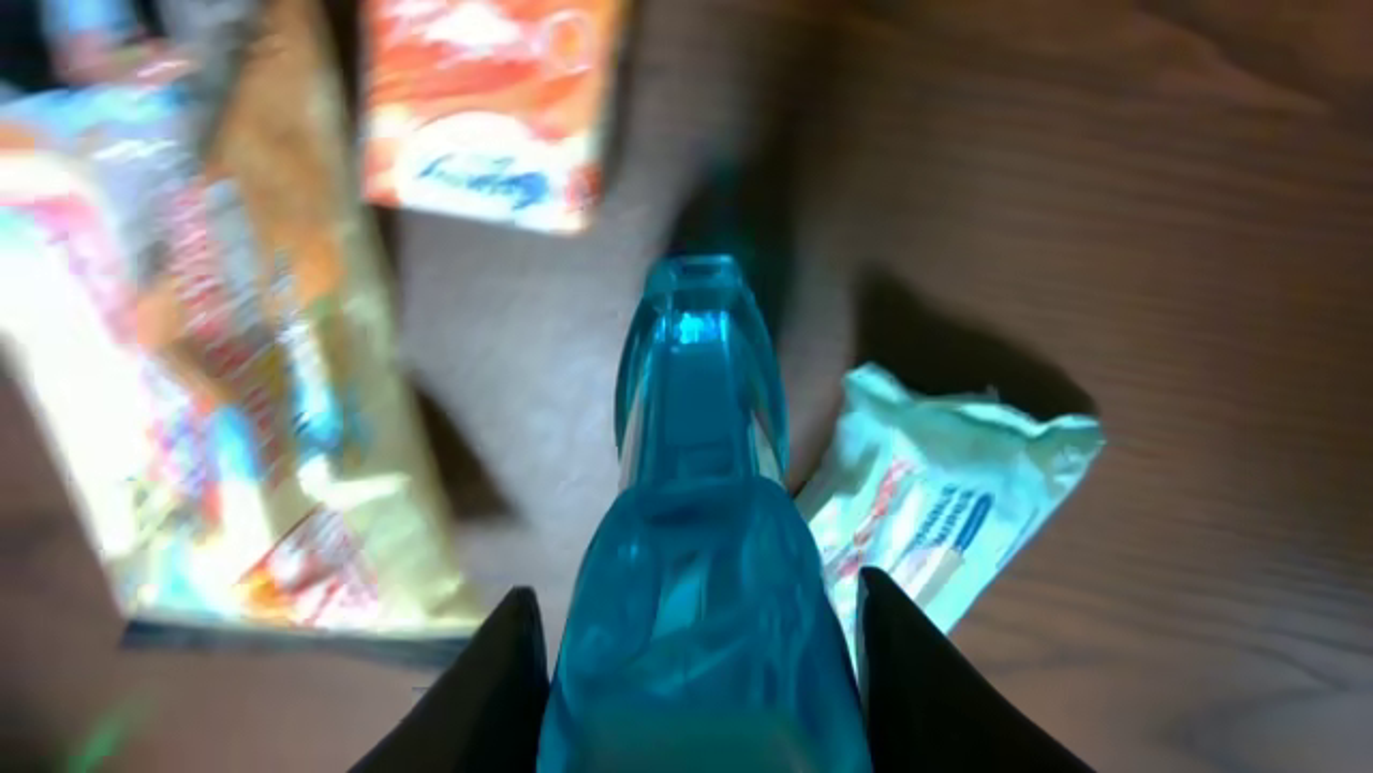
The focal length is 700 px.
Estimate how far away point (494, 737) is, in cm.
6.7
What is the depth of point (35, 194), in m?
0.14
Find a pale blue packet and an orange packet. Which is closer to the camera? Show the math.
Pale blue packet: pixel (945, 505), depth ≈ 18.4 cm
Orange packet: pixel (490, 108), depth ≈ 14.7 cm
Comparison: 14.7 < 18.4
Closer: orange packet
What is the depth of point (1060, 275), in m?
0.19
